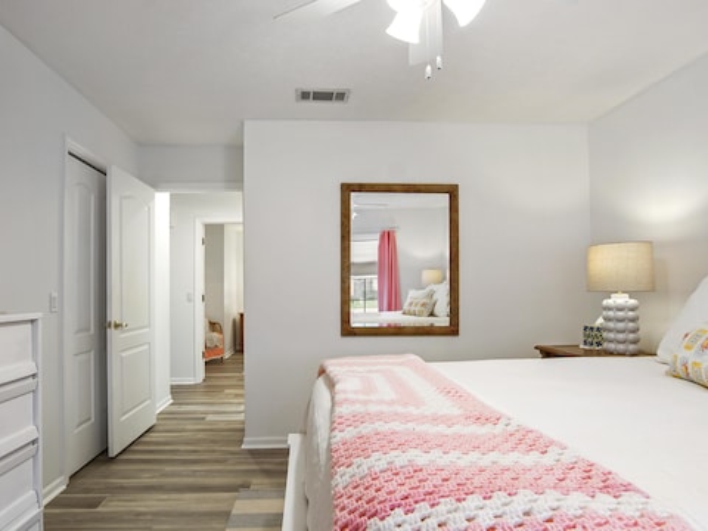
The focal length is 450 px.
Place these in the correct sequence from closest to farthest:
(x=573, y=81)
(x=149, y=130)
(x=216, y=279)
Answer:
(x=573, y=81) < (x=149, y=130) < (x=216, y=279)

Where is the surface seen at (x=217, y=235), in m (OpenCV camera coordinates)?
(-2.22, -0.49, 7.09)

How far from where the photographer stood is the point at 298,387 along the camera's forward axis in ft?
10.6

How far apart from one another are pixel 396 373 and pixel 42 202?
2037 mm

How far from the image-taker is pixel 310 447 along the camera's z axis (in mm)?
1455

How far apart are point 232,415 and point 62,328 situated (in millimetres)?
1852

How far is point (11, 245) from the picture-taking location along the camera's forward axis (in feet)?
6.61

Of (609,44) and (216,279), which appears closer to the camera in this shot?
(609,44)

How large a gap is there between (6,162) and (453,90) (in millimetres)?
2507

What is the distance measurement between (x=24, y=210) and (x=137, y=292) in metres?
1.29

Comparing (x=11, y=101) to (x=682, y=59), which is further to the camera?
(x=682, y=59)

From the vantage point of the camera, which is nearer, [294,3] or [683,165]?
[294,3]

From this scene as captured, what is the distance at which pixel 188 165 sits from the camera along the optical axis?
3.78 m

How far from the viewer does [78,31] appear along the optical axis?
6.66 ft

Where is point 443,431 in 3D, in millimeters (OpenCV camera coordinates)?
(207, 391, 1075)

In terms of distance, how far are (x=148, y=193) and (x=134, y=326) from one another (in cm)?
106

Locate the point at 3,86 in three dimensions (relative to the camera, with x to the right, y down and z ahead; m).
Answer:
(-1.64, -0.84, 1.97)

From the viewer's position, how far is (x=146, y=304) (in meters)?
3.50

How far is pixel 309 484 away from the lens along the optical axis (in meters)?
1.37

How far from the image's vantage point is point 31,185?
85.6 inches

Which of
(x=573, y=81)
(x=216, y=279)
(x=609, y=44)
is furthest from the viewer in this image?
(x=216, y=279)

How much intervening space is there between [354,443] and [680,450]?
71 centimetres

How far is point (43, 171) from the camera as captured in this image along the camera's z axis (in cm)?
227
